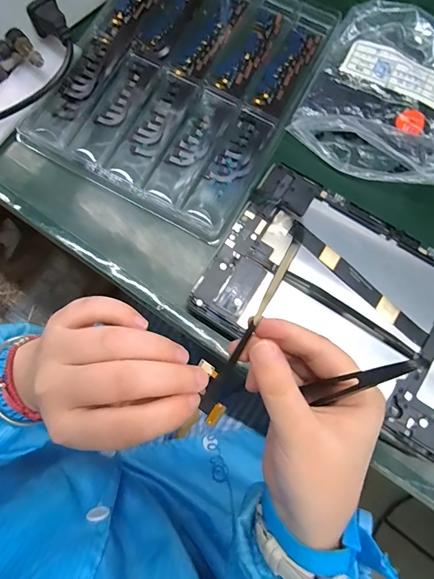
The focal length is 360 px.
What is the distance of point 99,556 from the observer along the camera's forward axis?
260 mm

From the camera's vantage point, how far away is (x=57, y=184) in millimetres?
327

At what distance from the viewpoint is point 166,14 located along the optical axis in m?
0.362

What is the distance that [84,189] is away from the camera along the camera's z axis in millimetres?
326

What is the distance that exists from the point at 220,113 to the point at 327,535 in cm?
33.9

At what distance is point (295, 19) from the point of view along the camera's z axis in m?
0.374

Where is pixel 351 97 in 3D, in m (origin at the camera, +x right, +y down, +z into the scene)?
(0.129, -0.187, 0.356)

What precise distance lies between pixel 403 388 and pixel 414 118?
252 mm

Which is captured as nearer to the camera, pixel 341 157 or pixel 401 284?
pixel 401 284

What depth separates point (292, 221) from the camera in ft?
1.026

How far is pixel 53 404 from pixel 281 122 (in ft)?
1.030

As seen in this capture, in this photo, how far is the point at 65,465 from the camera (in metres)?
0.341

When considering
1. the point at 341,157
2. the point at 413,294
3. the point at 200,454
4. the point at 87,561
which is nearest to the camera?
the point at 87,561

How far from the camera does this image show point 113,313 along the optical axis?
175mm

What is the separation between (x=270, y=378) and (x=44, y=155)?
0.981 feet

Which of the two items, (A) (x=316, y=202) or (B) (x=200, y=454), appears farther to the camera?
(B) (x=200, y=454)

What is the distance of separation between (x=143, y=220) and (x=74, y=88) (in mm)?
155

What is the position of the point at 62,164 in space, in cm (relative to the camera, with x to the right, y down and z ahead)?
(-14.6, -11.8, 32.7)

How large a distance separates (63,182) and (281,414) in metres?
0.281

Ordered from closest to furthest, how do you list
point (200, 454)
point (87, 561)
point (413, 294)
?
point (87, 561), point (413, 294), point (200, 454)

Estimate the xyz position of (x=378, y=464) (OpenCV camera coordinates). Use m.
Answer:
(0.130, 0.142, 0.304)

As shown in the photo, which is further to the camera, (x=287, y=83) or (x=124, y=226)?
(x=287, y=83)

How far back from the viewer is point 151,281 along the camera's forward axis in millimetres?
321
